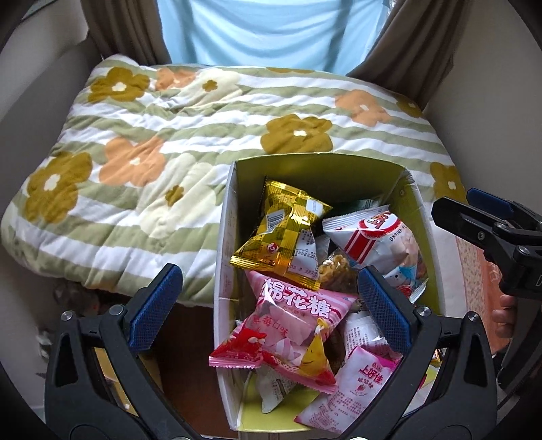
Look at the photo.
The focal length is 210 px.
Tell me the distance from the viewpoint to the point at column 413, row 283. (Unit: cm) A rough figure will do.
16

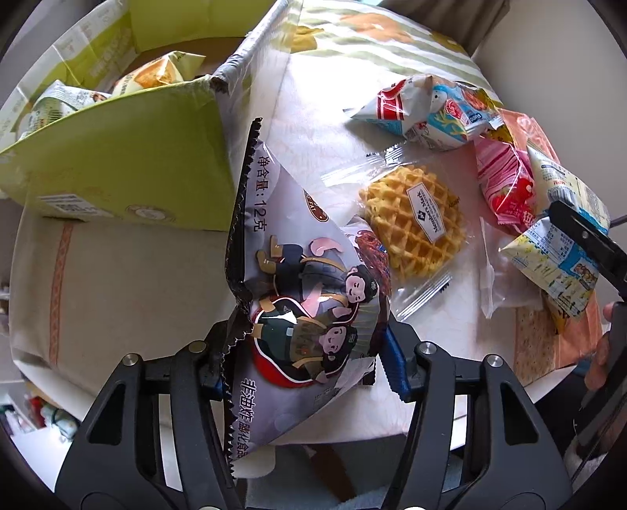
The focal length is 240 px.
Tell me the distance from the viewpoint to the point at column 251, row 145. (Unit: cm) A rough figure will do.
8

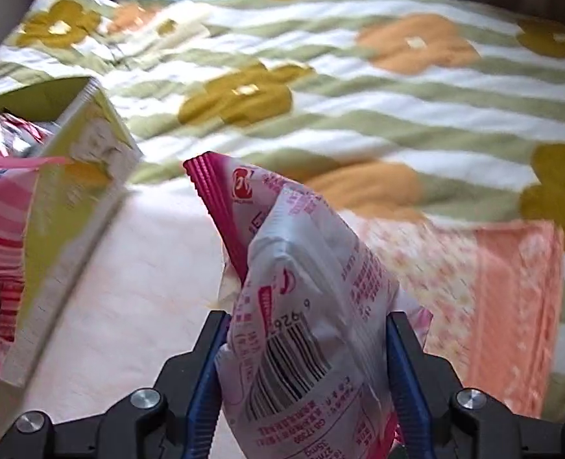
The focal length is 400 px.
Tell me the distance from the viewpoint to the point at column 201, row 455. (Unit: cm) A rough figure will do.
7

